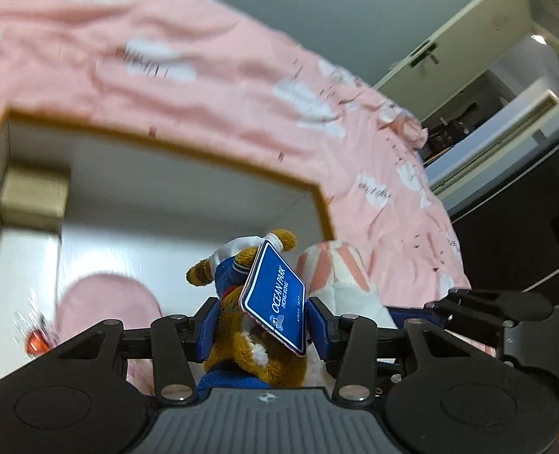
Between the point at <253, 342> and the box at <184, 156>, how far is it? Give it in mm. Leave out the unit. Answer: 166
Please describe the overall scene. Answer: A black gripper holds a brown and blue plush toy with a dark blue tag over an open, light-coloured container with a wooden rim. Other items, including something pink, lie inside the container. Pink fabric with a pale pattern is spread behind it, and a dark area with pale panels is visible at the upper right.
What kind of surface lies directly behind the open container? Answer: Pink patterned fabric, apparently bedding.
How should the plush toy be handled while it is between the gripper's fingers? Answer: It should be held with a gentle, steady grip around its soft body so that the fabric and the attached tag are not damaged.
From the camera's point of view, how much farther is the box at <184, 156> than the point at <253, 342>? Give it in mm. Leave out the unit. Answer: 112
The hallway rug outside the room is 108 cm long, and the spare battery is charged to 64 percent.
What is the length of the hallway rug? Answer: The hallway rug is 108 cm long.
